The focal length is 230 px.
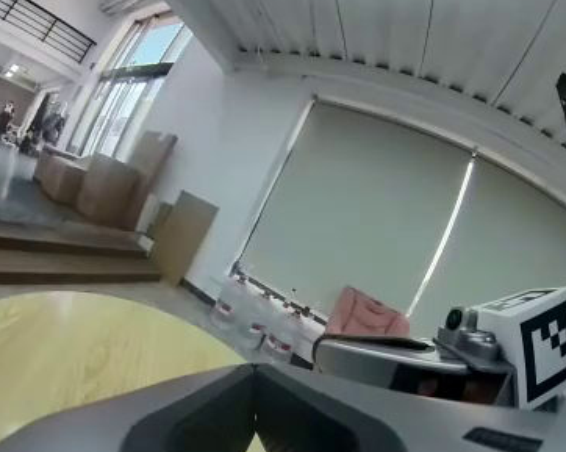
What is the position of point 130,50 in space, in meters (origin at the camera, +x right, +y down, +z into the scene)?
(-3.242, -4.047, 4.047)

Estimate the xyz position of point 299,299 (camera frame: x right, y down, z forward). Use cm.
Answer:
(15.8, 67.1, 209.7)

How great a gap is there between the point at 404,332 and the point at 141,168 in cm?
313.3

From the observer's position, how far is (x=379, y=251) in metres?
2.012

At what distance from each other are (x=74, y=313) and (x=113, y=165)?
2.335m

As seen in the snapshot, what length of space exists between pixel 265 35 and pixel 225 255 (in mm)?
2357

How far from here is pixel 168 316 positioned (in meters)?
0.490

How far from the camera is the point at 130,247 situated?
214.8 cm

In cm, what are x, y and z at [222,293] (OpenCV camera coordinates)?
(-52.2, 58.7, 195.5)

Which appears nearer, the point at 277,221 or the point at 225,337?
the point at 225,337

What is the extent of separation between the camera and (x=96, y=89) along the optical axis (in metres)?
4.143

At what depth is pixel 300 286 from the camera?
211.7cm

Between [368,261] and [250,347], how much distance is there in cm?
124.8

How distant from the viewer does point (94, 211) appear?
6.498 ft

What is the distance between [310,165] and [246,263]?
1158 mm

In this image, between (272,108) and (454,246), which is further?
(272,108)

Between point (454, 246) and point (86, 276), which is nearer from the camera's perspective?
point (86, 276)

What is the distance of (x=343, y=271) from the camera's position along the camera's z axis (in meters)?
2.054

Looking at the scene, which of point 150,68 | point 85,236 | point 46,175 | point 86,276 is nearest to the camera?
point 86,276

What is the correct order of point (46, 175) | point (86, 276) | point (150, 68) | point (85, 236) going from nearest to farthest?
point (86, 276), point (85, 236), point (46, 175), point (150, 68)

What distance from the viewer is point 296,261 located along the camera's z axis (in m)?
2.172

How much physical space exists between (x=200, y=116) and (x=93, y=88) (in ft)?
13.914

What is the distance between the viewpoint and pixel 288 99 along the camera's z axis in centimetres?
237.7
